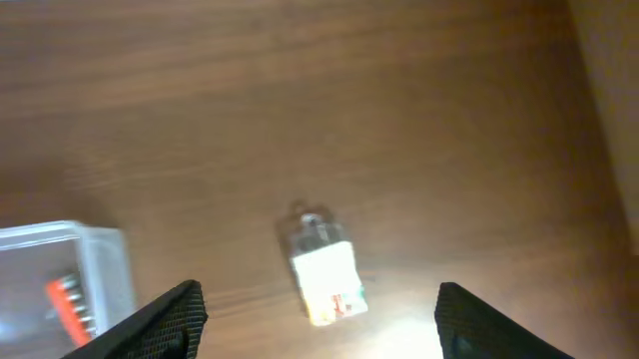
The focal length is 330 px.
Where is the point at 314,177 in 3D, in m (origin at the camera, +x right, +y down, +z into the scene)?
(-0.003, -0.002, 0.407)

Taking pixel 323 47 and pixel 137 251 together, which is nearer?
pixel 137 251

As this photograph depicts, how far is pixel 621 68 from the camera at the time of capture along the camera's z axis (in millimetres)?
443

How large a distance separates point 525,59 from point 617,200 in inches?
9.41

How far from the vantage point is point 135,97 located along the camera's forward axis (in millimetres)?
391

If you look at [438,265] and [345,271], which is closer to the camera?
[345,271]

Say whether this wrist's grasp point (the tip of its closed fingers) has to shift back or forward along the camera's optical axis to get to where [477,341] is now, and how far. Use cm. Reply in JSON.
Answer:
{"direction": "back", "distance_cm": 2.4}

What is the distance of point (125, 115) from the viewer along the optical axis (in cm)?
38.8

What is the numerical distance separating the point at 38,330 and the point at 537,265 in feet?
1.99

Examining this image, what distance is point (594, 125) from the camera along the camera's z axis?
0.46 m

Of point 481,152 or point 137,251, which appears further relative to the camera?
point 481,152

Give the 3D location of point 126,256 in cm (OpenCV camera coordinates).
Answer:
(-21.9, 9.1, 37.1)

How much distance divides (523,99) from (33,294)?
65.9cm

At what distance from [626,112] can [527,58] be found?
0.15 metres

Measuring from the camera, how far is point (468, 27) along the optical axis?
457 mm

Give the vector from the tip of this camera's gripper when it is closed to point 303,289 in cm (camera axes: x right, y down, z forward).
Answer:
(-1.6, 9.6, 28.4)

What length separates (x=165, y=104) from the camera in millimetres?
395

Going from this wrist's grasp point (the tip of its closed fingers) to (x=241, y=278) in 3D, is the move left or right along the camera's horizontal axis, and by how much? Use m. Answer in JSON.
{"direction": "left", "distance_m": 0.089}

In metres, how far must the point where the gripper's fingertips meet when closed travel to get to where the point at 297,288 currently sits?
0.31

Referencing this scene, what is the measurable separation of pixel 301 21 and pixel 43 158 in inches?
13.91

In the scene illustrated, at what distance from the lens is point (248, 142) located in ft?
1.32

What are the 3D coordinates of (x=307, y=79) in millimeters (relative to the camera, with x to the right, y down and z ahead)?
(-12, -129, 420)

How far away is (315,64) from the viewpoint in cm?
42.3

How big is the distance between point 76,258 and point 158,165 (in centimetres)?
13.7

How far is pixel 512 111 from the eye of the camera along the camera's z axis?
450 mm
